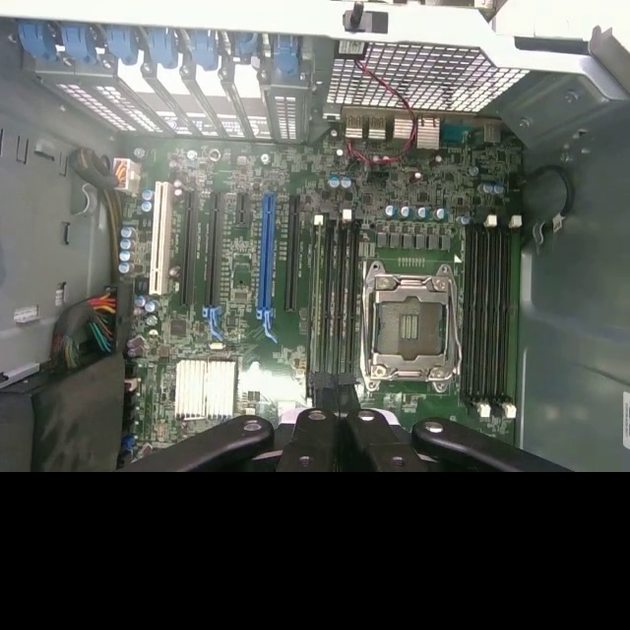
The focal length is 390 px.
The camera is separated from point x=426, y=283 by 0.311 meters.
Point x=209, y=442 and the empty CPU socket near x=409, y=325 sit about 0.249 meters from each other.
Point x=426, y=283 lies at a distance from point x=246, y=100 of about 0.194 meters.
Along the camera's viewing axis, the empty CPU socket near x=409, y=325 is 0.311 meters out.
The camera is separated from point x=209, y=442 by 0.084 meters.
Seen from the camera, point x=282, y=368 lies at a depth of 0.307 meters.
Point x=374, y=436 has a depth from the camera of 0.090 meters.
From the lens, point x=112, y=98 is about 0.234 meters away.
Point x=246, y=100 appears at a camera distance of 0.230 meters.
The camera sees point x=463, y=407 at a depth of 0.313 meters.
